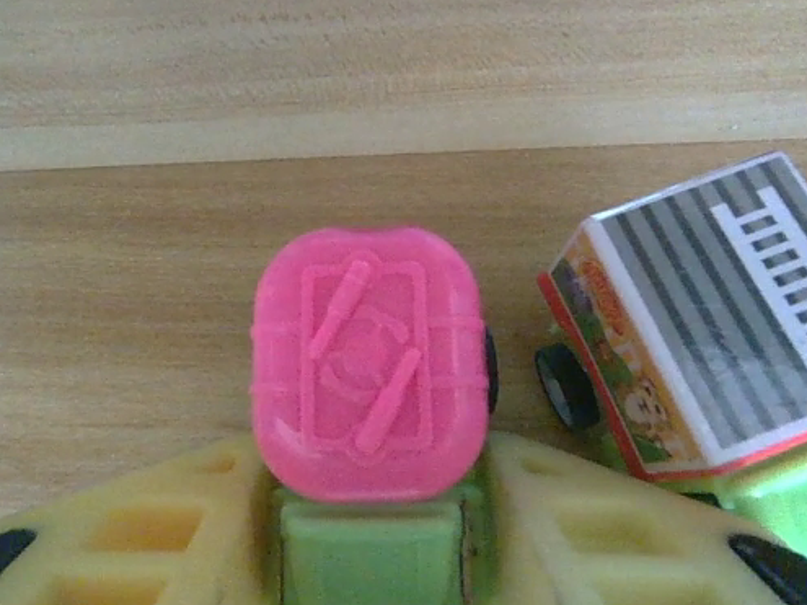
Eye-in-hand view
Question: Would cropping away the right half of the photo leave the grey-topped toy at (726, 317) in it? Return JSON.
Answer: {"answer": "no"}

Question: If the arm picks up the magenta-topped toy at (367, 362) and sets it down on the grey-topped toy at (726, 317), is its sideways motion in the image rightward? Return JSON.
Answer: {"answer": "yes"}

